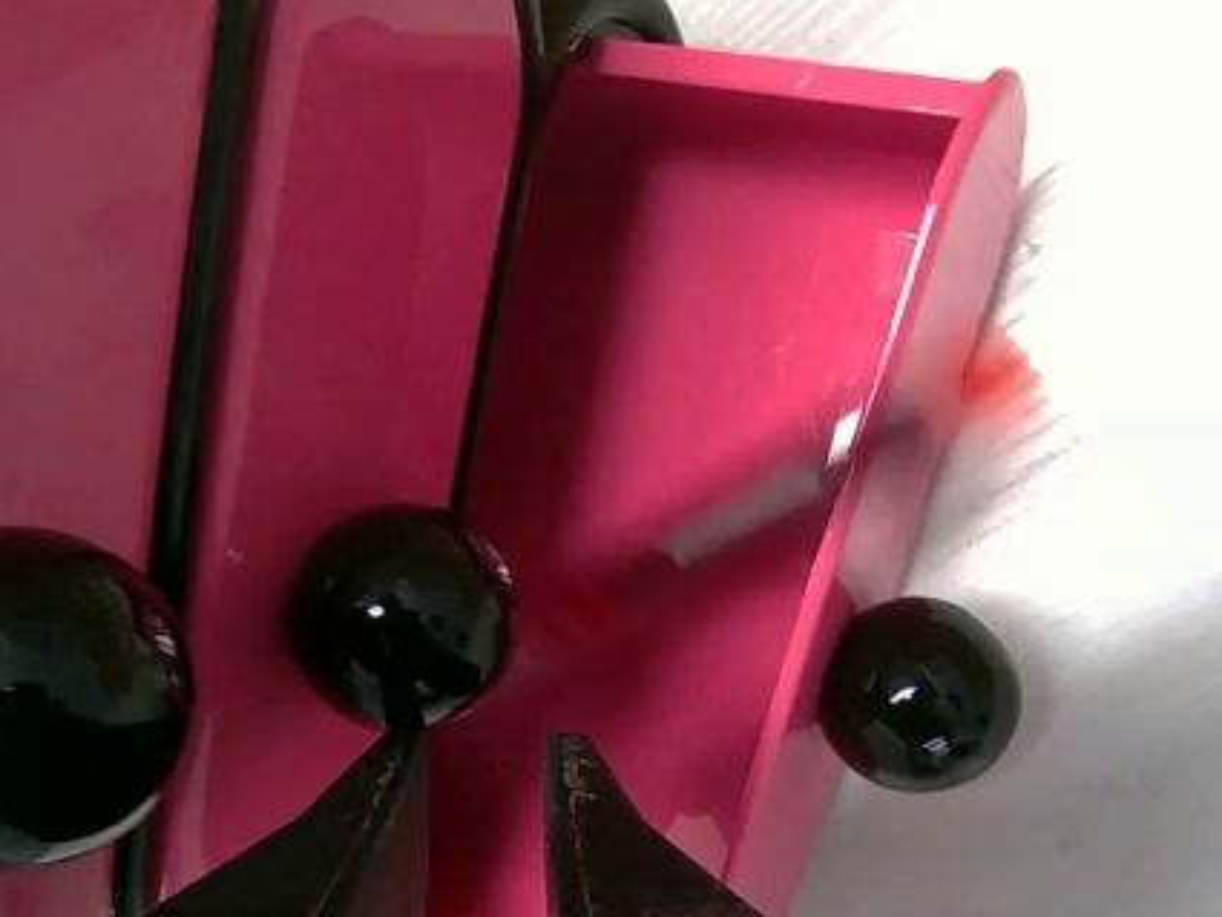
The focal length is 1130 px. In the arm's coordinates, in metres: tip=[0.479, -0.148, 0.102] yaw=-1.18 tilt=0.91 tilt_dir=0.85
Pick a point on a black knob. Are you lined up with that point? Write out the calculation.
Black knob: at (401, 613)
Spot straight below the gripper: (483, 755)
Error right in the picture ≈ -0.005 m
Error up in the picture ≈ 0.019 m
Picture right, in the arm's axes = (cos(yaw), sin(yaw)) = (cos(-1.18), sin(-1.18)) = (0.381, -0.925)
Picture up, in the arm's axes = (-sin(yaw), cos(yaw)) = (0.925, 0.381)
Move = error right · picture right + error up · picture up = -0.005 · (0.381, -0.925) + 0.019 · (0.925, 0.381) = (0.016, 0.012) m
New position = tip + move = (0.479, -0.148) + (0.016, 0.012) = (0.495, -0.136) m
Distance to move = √(0.016² + 0.012²) = 0.02000 m
Lined up (within 0.02 m)? 0.02000 ≥ 0.02, so no
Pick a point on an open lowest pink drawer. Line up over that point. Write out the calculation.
Open lowest pink drawer: at (749, 274)
Spot straight below the gripper: (483, 755)
Error right in the picture ≈ 0.010 m
Error up in the picture ≈ 0.075 m
Picture right, in the arm's axes = (cos(yaw), sin(yaw)) = (cos(-1.18), sin(-1.18)) = (0.381, -0.925)
Picture up, in the arm's axes = (-sin(yaw), cos(yaw)) = (0.925, 0.381)
Move = error right · picture right + error up · picture up = 0.010 · (0.381, -0.925) + 0.075 · (0.925, 0.381) = (0.073, 0.019) m
New position = tip + move = (0.479, -0.148) + (0.073, 0.019) = (0.552, -0.129) m
Distance to move = √(0.073² + 0.019²) = 0.075 m
Lined up before the move (within 0.02 m)? 0.075 ≥ 0.02, so no
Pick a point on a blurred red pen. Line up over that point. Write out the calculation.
Blurred red pen: at (780, 501)
Spot straight below the gripper: (483, 755)
Error right in the picture ≈ 0.015 m
Error up in the picture ≈ 0.035 m
Picture right, in the arm's axes = (cos(yaw), sin(yaw)) = (cos(-1.18), sin(-1.18)) = (0.381, -0.925)
Picture up, in the arm's axes = (-sin(yaw), cos(yaw)) = (0.925, 0.381)
Move = error right · picture right + error up · picture up = 0.015 · (0.381, -0.925) + 0.035 · (0.925, 0.381) = (0.038, -0.001) m
New position = tip + move = (0.479, -0.148) + (0.038, -0.001) = (0.517, -0.149) m
Distance to move = √(0.038² + (-0.001)²) = 0.038 m
Lined up before the move (within 0.02 m)? 0.038 ≥ 0.02, so no
